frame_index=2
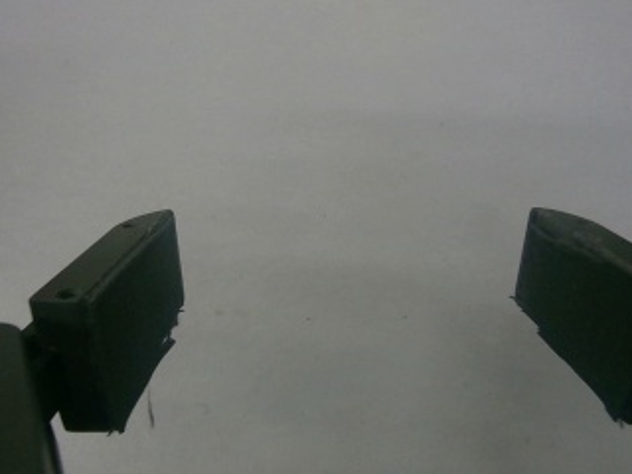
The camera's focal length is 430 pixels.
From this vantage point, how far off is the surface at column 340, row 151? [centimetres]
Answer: 16.0
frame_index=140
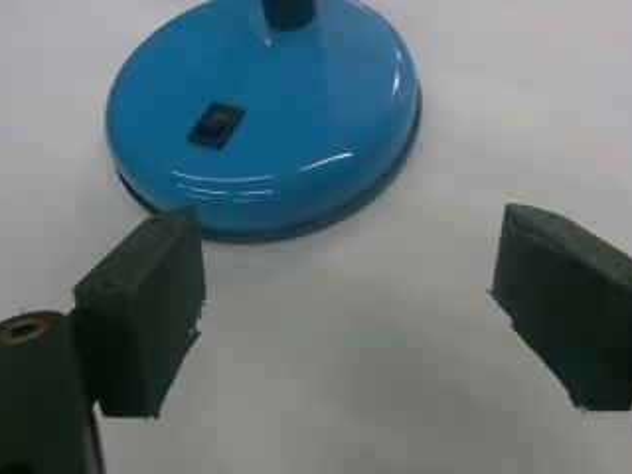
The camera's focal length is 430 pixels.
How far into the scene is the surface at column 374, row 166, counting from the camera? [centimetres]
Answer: 16.3
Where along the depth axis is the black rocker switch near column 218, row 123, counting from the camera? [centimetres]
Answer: 16.7
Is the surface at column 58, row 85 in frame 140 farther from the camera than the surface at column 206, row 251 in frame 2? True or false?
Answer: true
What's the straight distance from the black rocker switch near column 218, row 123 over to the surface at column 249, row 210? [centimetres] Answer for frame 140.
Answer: 3.9
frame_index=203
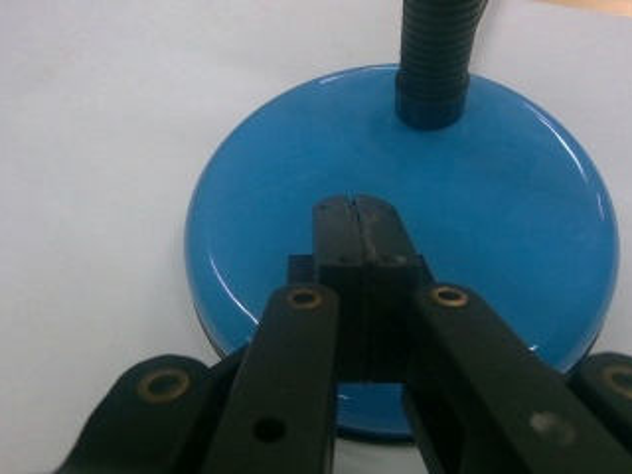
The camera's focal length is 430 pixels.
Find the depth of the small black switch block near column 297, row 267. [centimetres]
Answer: 9.6
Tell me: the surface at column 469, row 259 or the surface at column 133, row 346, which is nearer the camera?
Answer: surface at column 469, row 259
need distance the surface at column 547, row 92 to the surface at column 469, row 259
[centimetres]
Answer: 11.1
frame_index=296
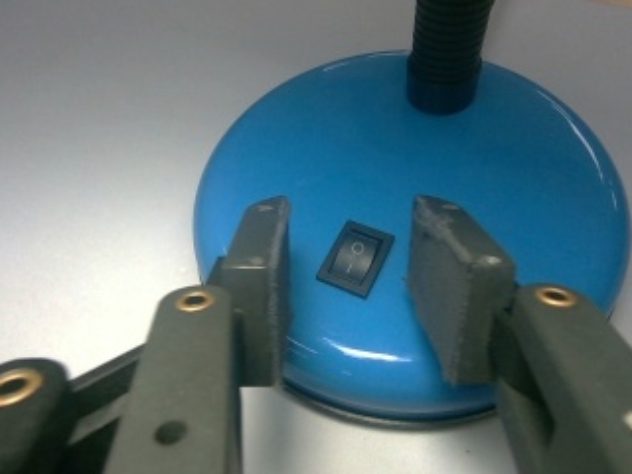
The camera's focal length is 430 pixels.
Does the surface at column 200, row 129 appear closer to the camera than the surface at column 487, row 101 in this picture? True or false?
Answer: false
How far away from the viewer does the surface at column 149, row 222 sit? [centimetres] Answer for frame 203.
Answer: 17.1
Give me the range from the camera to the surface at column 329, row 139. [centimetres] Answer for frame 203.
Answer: 14.8
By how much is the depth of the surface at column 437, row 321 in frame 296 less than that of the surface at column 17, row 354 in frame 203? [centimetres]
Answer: 6.3
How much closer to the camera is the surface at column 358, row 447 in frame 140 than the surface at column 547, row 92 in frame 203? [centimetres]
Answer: 5.6
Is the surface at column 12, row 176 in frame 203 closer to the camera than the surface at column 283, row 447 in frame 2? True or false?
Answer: false
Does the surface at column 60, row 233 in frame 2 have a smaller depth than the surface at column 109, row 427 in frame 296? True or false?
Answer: false
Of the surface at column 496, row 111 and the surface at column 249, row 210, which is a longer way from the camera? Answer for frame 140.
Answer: surface at column 496, row 111
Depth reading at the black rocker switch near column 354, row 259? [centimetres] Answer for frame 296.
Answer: 11.9
